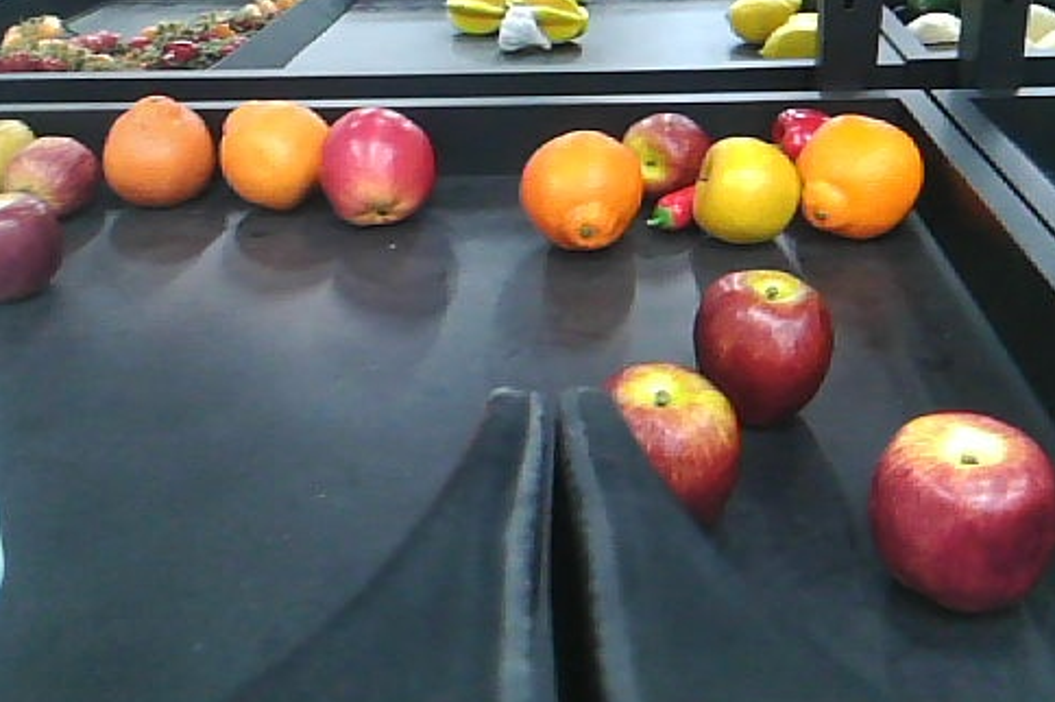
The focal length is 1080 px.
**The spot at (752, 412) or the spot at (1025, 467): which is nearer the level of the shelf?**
The spot at (752, 412) is lower.

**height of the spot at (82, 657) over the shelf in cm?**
It's 0.0 cm up.

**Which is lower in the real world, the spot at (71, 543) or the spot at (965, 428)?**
The spot at (71, 543) is lower.

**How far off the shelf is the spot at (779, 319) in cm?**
Its height is 7.2 cm.

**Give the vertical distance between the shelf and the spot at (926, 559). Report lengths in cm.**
It's 3.7 cm up.

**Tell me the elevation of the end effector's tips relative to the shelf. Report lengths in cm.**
The drop is 28.3 cm.

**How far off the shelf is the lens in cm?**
The camera is at 35.7 cm.

